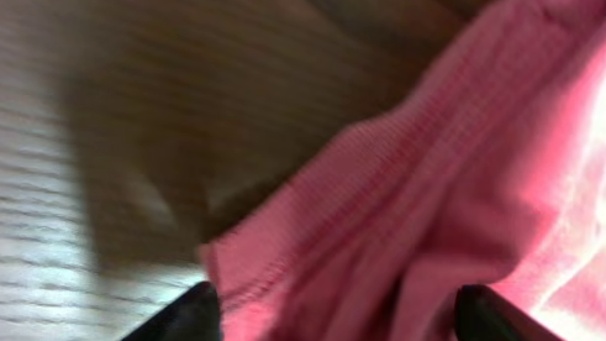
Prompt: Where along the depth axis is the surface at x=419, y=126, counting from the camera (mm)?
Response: Roughly 116 mm.

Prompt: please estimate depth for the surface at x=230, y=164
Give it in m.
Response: 0.108 m or so.

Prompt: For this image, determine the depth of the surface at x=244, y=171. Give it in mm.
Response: About 110 mm from the camera.

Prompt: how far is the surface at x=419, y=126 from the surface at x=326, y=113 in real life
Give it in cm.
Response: Looks like 2.8 cm.

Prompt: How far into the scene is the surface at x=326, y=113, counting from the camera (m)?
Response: Estimated at 0.112 m.

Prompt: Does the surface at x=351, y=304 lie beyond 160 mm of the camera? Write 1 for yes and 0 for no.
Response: 0

